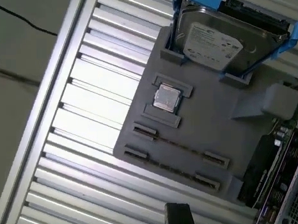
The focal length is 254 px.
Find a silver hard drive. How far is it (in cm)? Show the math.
Location: (227, 41)
Endpoints: (176, 26), (275, 48)
Size in the image = sqrt((275 - 176)^2 + (48 - 26)^2) = 101 px
Actual size: about 10.5 cm
Distance from the camera = focal length * actual size / size in the image = 254 * 10.5 / 101 = 26.4 cm
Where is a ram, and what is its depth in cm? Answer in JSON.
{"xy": [272, 166], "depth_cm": 29.8}
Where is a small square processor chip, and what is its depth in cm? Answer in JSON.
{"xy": [167, 97], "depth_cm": 35.5}
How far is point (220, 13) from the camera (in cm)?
22.0
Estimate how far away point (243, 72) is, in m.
0.326
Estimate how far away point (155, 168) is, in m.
0.369
